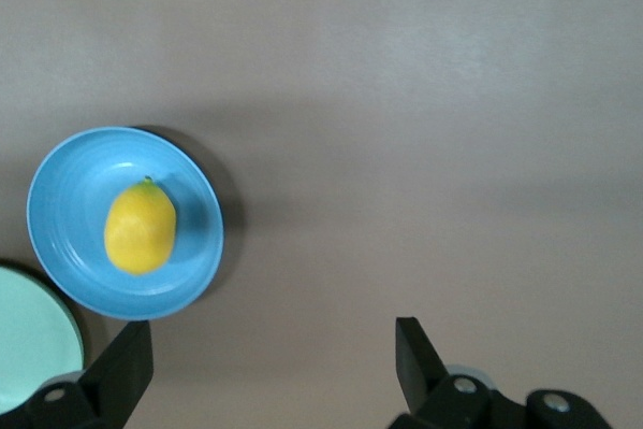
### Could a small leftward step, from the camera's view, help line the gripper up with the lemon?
yes

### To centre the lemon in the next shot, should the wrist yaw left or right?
left

